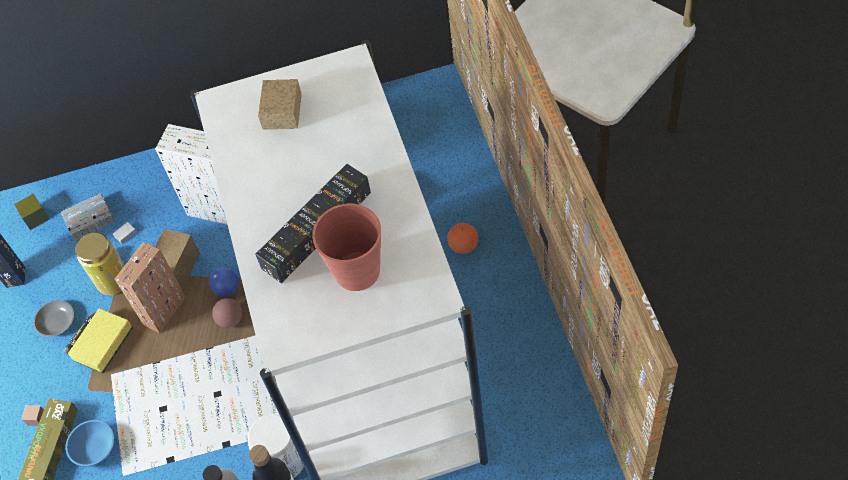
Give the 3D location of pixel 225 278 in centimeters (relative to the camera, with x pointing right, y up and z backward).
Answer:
(-38.3, -7.4, -218.7)

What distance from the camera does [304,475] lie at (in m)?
2.016

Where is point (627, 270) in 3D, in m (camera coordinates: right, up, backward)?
(0.282, -0.042, -1.571)

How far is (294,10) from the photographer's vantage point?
94.39 inches

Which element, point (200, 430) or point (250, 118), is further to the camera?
point (200, 430)

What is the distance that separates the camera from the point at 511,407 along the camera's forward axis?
2050mm

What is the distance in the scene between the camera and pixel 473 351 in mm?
1626

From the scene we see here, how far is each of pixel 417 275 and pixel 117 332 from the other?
0.842 meters

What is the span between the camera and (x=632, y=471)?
1.882 meters

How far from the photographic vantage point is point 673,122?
11.073ft

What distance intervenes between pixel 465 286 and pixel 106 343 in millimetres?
693

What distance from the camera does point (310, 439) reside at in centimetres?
174.4

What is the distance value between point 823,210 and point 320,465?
194.0 centimetres

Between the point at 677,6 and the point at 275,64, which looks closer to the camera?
the point at 275,64

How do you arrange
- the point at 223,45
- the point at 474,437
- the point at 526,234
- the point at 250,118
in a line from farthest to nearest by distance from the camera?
the point at 223,45
the point at 526,234
the point at 474,437
the point at 250,118

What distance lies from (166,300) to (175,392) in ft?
0.585

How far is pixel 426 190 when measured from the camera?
7.618 feet
